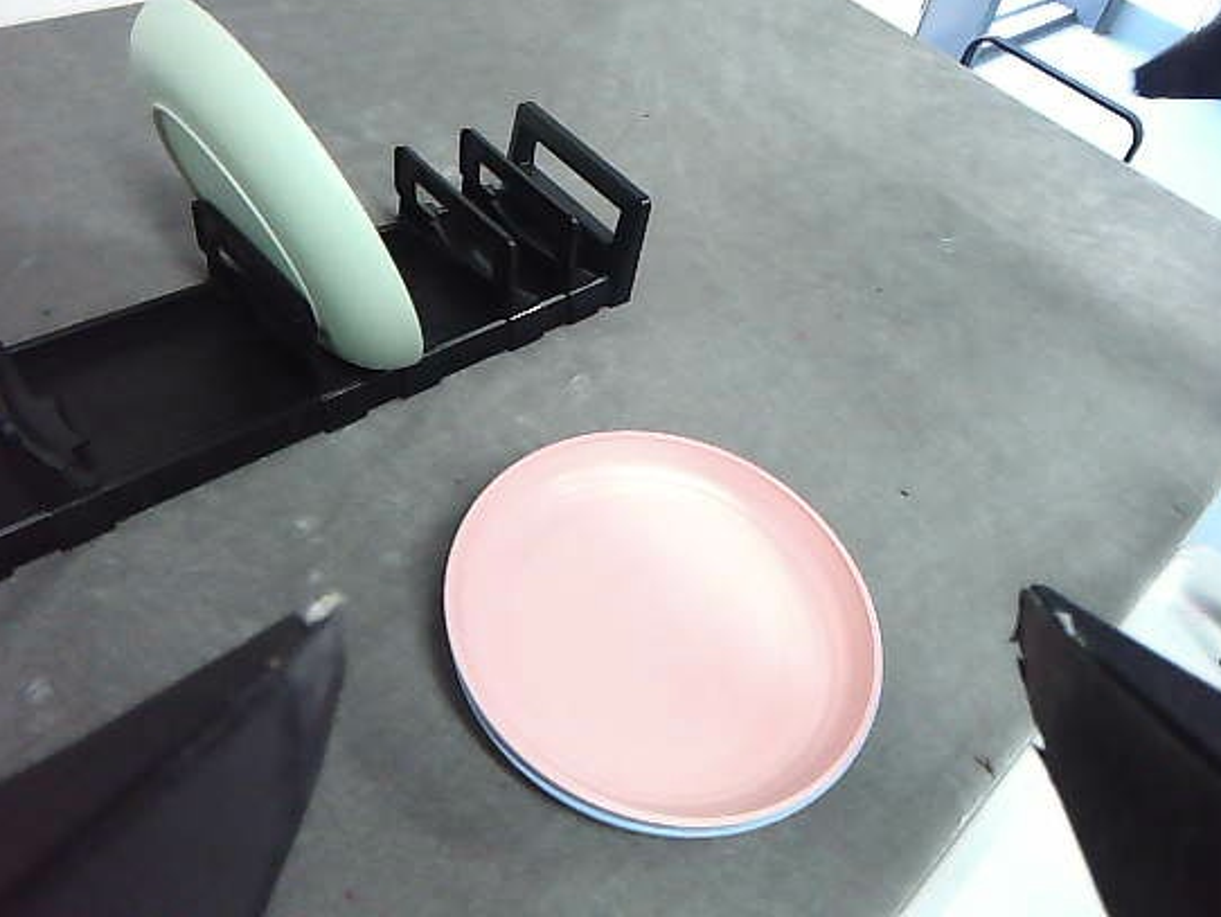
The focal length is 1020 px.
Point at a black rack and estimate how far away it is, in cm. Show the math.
Pixel: (84, 422)
Endpoints: (213, 207), (313, 434)
Span in the image = sqrt((313 - 213)^2 + (434 - 207)^2) = 248 px
True span: about 12.2 cm
Distance = focal length * true span / span in the image = 1020 * 12.2 / 248 = 50.2 cm
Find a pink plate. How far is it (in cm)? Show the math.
Pixel: (663, 636)
Endpoints: (461, 529), (866, 732)
Span in the image = sqrt((866 - 461)^2 + (732 - 529)^2) = 453 px
True span: about 19.9 cm
Distance = focal length * true span / span in the image = 1020 * 19.9 / 453 = 44.8 cm
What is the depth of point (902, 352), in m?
0.69
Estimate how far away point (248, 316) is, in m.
0.56
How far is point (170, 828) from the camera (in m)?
0.09
